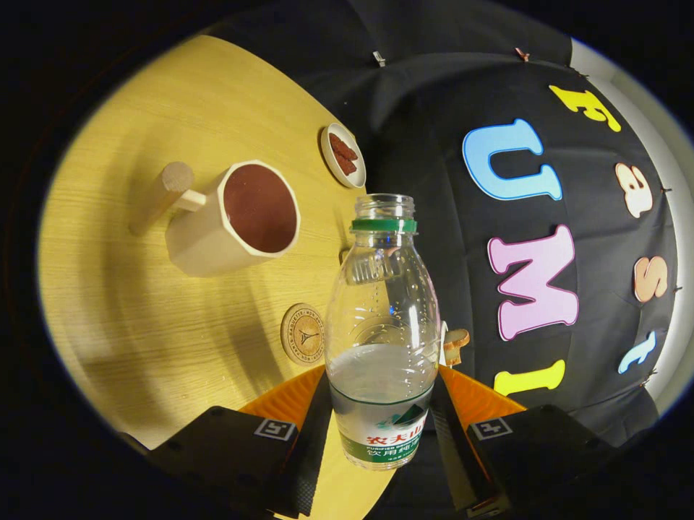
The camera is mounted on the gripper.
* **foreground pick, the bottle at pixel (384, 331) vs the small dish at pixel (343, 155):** bottle
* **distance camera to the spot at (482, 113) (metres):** 0.549
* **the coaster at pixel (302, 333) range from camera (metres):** 0.298
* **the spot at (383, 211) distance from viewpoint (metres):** 0.102
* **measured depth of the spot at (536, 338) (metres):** 0.514
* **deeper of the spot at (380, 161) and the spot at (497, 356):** spot at (380, 161)
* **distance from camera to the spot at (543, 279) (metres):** 0.504
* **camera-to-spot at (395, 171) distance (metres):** 0.691
